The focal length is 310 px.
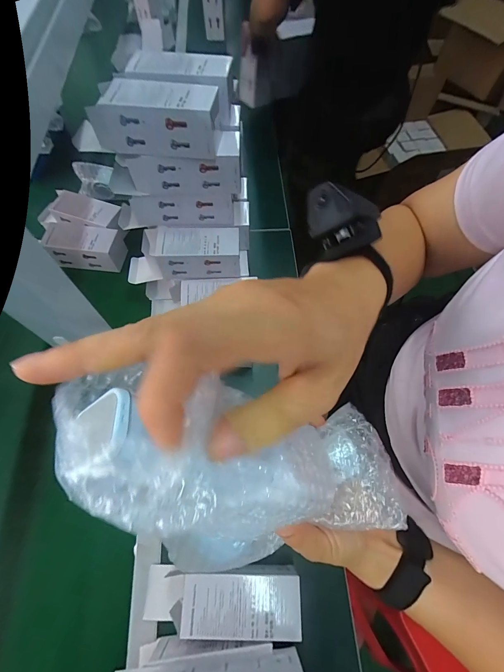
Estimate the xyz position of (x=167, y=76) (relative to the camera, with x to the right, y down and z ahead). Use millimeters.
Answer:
(-121, -373, 445)

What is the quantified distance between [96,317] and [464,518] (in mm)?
341

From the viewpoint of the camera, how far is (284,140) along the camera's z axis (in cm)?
121.0

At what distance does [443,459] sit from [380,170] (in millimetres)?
1572

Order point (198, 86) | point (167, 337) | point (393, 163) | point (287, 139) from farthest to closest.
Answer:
point (393, 163)
point (287, 139)
point (198, 86)
point (167, 337)

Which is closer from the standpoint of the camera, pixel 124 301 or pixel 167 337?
pixel 167 337

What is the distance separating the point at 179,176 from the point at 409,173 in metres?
1.239

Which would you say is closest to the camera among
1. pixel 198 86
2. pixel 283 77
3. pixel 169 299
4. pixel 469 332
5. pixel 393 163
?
pixel 469 332

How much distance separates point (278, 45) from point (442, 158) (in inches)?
37.28

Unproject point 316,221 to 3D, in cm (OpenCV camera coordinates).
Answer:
(4.2, -7.4, 20.0)

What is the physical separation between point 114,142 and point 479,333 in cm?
54.0

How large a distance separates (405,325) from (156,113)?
0.475 m

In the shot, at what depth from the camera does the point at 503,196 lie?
0.740ft

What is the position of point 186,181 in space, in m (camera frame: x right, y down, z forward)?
(-0.111, -0.261, 0.522)

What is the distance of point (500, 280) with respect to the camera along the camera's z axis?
0.664 feet

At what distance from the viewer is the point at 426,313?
0.475 metres

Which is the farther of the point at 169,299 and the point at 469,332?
the point at 169,299

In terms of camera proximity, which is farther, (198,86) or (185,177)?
(185,177)

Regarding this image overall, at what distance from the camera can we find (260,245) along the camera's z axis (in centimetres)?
81.7

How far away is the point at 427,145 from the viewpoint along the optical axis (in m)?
1.570

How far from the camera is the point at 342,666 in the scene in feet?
1.795

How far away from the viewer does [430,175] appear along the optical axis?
1.355m

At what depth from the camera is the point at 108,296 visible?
74.2 centimetres
